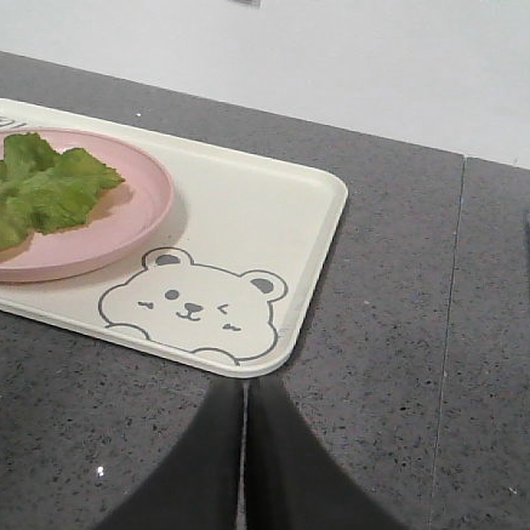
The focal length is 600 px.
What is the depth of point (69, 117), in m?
0.587
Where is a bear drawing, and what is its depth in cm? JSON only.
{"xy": [183, 303], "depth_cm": 39.2}
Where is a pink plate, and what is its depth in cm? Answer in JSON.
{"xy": [130, 211], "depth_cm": 46.7}
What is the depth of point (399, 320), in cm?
40.6
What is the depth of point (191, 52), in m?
0.683
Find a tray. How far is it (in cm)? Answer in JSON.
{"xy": [214, 296], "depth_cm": 40.1}
